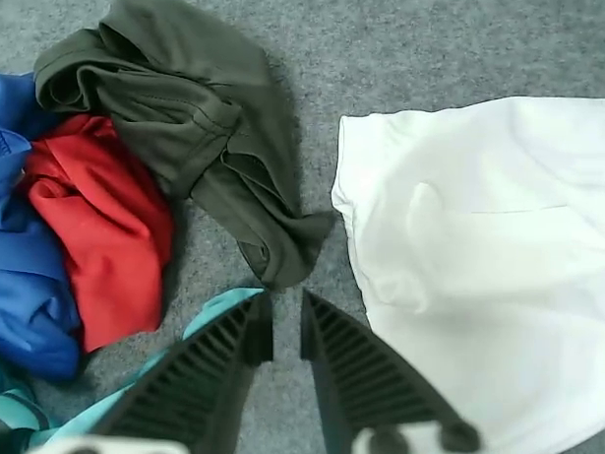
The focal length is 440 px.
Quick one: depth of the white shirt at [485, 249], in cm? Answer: 27.4cm
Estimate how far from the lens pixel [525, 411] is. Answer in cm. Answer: 24.6cm
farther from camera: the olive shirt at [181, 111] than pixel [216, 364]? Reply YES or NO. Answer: YES
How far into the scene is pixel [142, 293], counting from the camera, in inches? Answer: 10.0in
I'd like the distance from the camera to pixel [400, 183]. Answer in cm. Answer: 29.1cm
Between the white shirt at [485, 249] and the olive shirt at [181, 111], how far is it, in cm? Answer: 19.8cm
